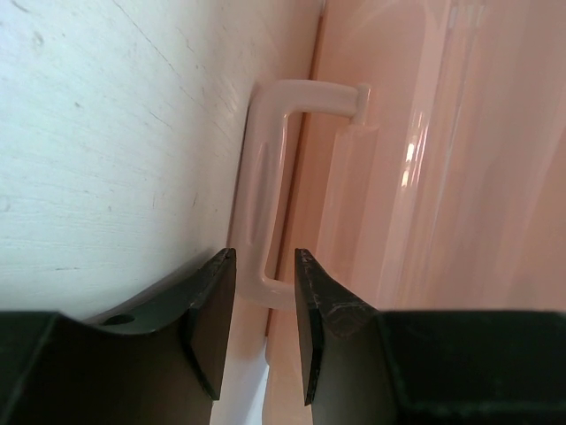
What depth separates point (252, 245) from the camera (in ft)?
0.53

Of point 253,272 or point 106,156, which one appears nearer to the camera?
point 106,156

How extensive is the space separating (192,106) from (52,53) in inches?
1.88

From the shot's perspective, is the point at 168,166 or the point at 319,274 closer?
the point at 168,166

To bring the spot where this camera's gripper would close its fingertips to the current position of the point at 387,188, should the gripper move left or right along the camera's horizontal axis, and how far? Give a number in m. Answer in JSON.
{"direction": "right", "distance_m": 0.058}

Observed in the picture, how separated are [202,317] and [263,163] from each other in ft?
0.28

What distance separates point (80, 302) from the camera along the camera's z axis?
6.7cm

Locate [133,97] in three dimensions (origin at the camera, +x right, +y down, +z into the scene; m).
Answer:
(-0.029, -0.024, 0.070)

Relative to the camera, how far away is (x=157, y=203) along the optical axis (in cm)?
8.9

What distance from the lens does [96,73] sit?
5.9 cm

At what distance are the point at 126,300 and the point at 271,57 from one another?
0.13 metres

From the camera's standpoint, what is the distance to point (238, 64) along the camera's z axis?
125mm

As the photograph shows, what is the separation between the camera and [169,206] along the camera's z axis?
96mm

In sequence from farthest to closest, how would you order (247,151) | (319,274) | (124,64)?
(247,151) > (319,274) > (124,64)

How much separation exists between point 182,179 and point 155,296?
0.03 m

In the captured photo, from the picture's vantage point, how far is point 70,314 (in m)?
0.07

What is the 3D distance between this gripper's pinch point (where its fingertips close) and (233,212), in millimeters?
26

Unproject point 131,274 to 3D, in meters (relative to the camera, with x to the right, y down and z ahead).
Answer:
(-0.035, 0.014, 0.084)

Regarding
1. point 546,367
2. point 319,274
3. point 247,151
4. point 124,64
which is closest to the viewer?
point 546,367

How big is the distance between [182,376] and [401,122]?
0.460ft

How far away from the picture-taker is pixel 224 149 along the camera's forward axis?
0.13 meters

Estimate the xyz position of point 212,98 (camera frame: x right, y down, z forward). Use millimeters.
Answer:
(-20, -37, 109)

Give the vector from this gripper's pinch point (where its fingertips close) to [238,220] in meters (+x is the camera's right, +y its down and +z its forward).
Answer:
(-0.012, -0.015, 0.011)

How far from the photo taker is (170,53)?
0.262 feet
